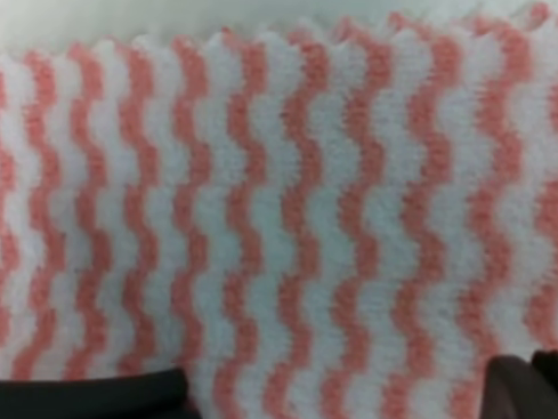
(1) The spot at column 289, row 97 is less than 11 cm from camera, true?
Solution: Nope.
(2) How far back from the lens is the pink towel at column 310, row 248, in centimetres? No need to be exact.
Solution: Approximately 17 cm.
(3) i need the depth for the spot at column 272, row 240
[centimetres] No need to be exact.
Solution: Approximately 17 cm.
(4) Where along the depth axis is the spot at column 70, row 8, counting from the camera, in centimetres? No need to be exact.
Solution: Approximately 19 cm.
